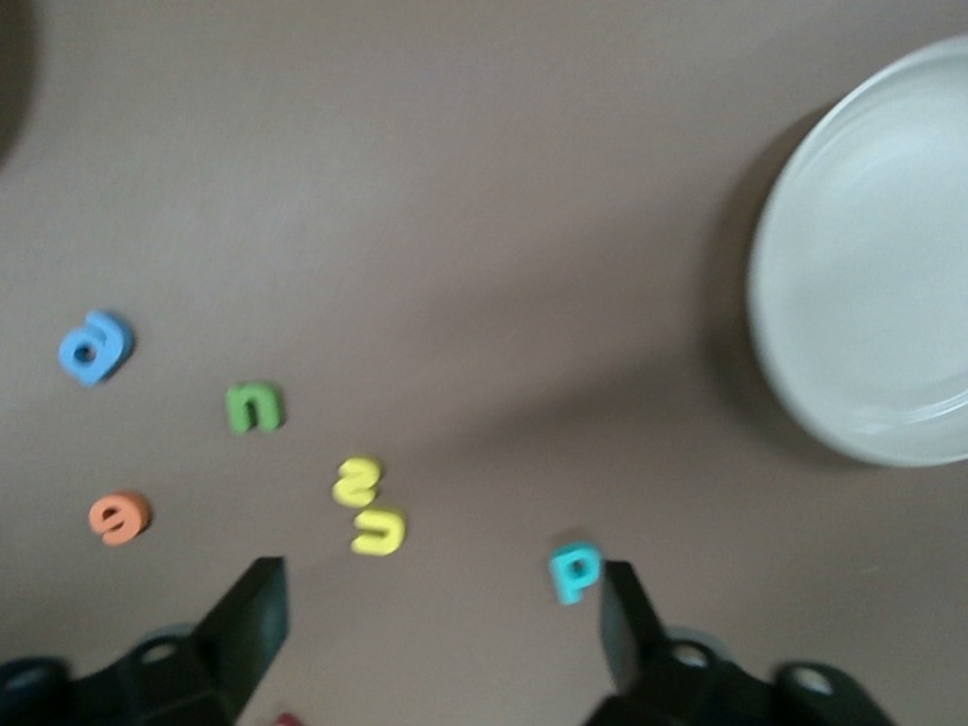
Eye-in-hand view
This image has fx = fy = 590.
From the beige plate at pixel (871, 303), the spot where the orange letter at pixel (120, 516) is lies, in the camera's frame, 0.386 m to the left, 0.110 m down and 0.004 m forward.
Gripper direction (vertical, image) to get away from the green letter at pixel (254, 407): down.
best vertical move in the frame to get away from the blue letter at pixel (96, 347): down
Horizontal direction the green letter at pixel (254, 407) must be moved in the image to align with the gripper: right.
